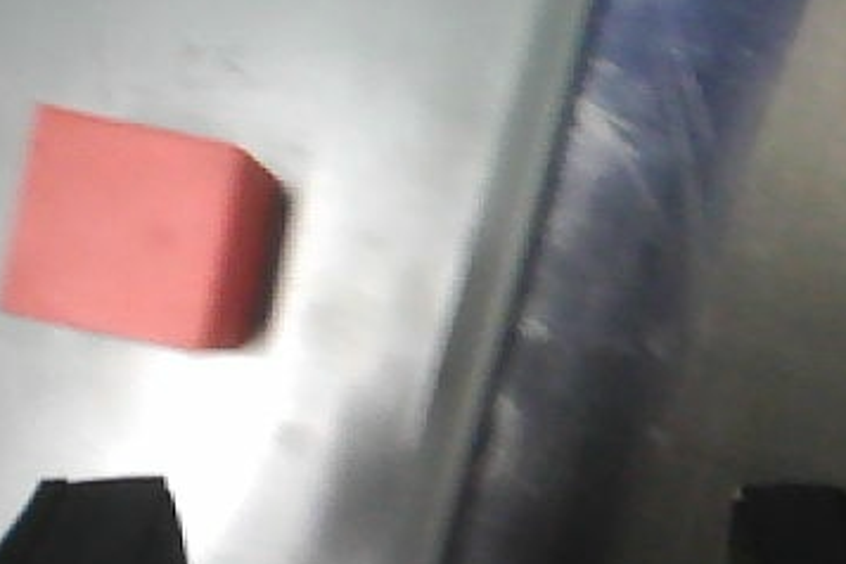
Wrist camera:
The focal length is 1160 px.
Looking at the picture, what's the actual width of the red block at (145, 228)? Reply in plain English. Probably around 4.4 cm.
